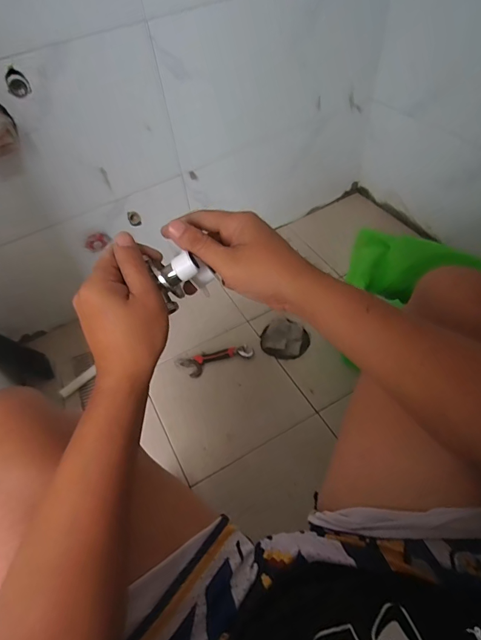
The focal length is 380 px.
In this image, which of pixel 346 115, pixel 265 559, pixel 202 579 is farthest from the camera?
pixel 346 115

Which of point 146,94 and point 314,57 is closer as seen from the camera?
point 146,94

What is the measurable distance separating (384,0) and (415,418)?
3.382 ft

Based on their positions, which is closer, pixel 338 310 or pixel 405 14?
pixel 338 310

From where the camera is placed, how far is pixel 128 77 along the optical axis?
2.326ft

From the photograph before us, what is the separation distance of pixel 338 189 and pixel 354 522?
3.561ft

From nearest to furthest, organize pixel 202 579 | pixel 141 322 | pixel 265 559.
1. pixel 141 322
2. pixel 202 579
3. pixel 265 559

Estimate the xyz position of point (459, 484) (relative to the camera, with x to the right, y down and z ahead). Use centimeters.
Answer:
(19.7, 14.8, 33.9)

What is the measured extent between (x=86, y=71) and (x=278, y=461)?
32.03 inches

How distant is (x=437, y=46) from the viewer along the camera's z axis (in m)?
0.845

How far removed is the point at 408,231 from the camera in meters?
1.156

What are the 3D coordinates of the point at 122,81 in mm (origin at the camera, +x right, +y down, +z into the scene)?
(-222, -448, 710)

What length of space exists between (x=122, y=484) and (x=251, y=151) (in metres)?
0.963

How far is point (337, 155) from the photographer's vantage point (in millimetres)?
1147

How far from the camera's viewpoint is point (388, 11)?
35.45 inches

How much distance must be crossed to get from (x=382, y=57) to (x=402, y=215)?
42.0 centimetres

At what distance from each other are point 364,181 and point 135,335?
3.770 ft

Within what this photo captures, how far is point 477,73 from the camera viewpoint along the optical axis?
2.585 feet

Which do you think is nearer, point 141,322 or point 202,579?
point 141,322

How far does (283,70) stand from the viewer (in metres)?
0.907

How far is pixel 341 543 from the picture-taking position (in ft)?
1.299

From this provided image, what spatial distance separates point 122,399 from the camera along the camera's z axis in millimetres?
301

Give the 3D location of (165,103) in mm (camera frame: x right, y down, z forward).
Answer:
(-156, -450, 781)
